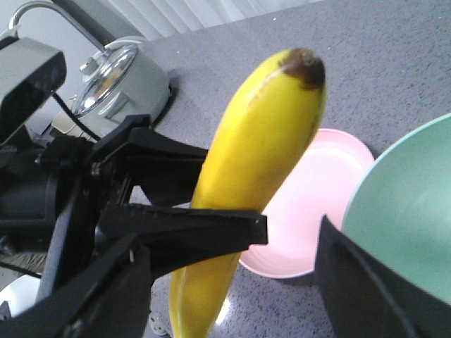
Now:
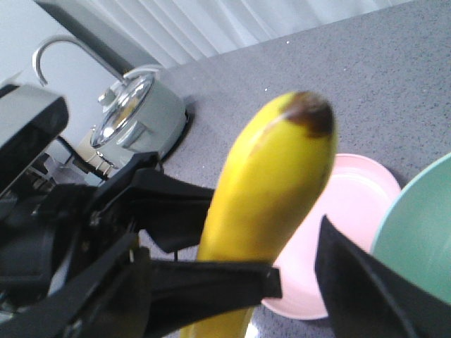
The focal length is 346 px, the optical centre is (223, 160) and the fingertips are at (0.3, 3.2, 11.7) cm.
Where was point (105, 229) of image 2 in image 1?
[104, 179]
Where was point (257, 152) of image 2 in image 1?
[256, 102]
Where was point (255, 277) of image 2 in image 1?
[245, 224]
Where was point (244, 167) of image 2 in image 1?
[242, 117]
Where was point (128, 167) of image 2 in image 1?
[122, 127]
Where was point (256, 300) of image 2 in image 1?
[244, 245]
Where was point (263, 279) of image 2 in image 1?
[252, 226]
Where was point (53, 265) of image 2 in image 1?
[57, 209]
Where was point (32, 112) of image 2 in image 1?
[34, 63]
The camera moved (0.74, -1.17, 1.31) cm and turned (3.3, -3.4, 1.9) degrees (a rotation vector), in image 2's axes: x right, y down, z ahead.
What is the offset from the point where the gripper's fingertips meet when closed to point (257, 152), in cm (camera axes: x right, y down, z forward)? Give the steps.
In image 1: (256, 102)
Lens distortion: small
With the camera's turn undone = (256, 102) rotated by (-3.3, 3.4, -1.9) degrees = (275, 121)
Disparity in y = 121 - 152 = -31 px
Pixels from centre = 121 - 160 = -39 px
Depth = (focal length * move down - pixels from centre * move ahead) / disparity = (346 * (-1.17) - (-39) * 1.31) / (-31) = (-404.82 - (-51.09)) / (-31) = -353.73 / (-31) = 11.4 cm
Right of the camera = (x - centre x) * depth / focal length = (257 - 223) * 11.4 / 346 = 1.1 cm
Down from the camera = (y - centre y) * depth / focal length = (152 - 160) * 11.4 / 346 = -0.3 cm
Offset = (right, down, depth) - fingertips = (1.1, -0.3, 11.4) - (0.3, 3.2, 11.7) = (0.8, -3.5, -0.3) cm
Would the fingertips close on that exact spot? no
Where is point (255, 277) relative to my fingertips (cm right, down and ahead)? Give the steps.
In image 1: (245, 224)
Lens distortion: small
With the camera's turn undone = (245, 224) rotated by (-3.3, 3.4, -1.9) degrees = (269, 244)
Disparity in y = 244 - 277 = -33 px
Pixels from centre = 244 - 160 = 84 px
Depth = (focal length * move down - pixels from centre * move ahead) / disparity = (346 * (-1.17) - 84 * 1.31) / (-33) = (-404.82 - 110.04) / (-33) = -514.86 / (-33) = 15.6 cm
Right of the camera = (x - centre x) * depth / focal length = (255 - 223) * 15.6 / 346 = 1.4 cm
Down from the camera = (y - centre y) * depth / focal length = (277 - 160) * 15.6 / 346 = 5.3 cm
Offset = (right, down, depth) - fingertips = (1.4, 5.3, 15.6) - (0.3, 3.2, 11.7) = (1.1, 2.1, 3.9) cm
Would the fingertips close on that exact spot? no
